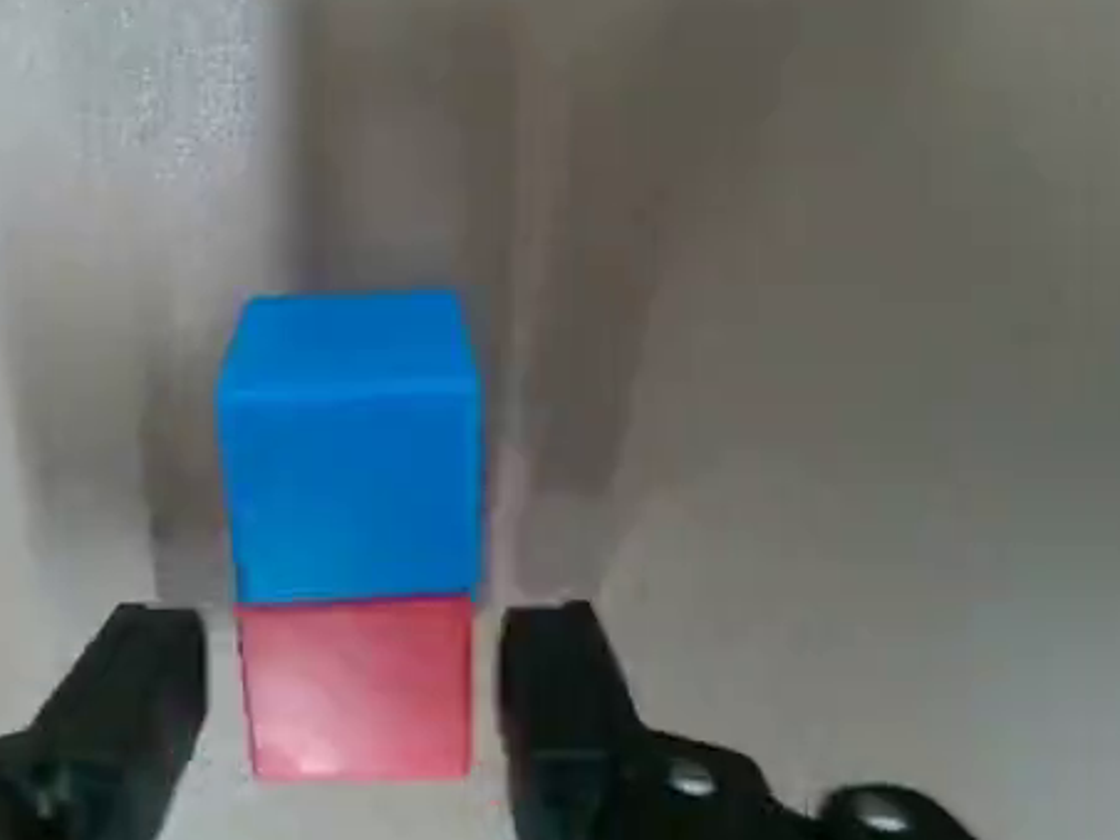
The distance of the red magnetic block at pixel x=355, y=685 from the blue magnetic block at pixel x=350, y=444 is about 38 millimeters.
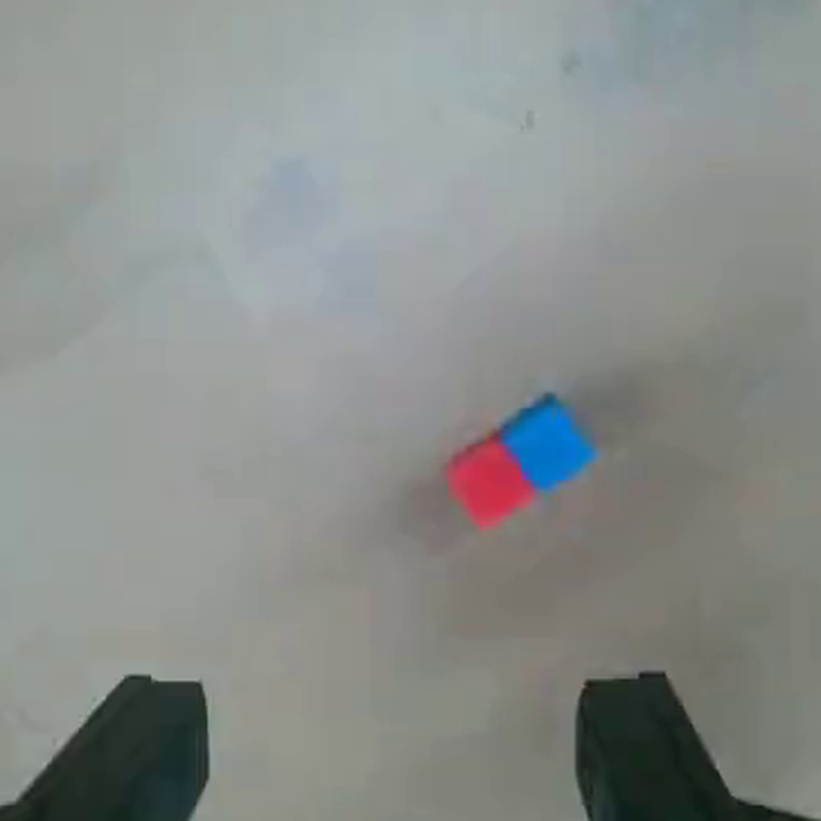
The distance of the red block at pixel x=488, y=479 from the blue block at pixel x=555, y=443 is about 39 millimeters.
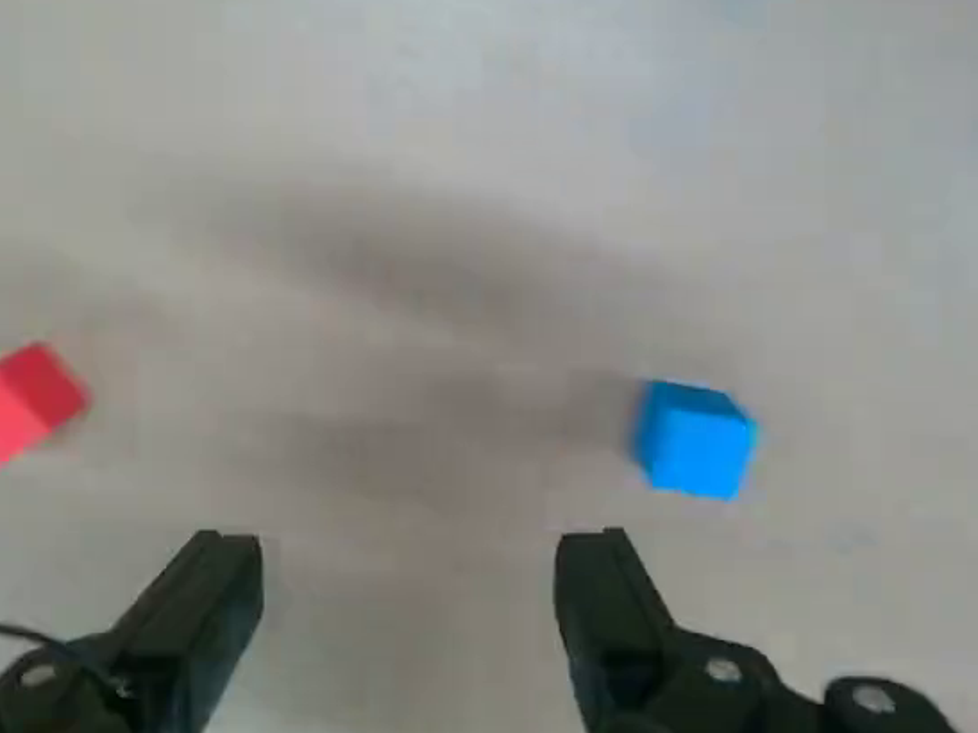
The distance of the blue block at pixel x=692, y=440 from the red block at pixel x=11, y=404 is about 270 millimeters.
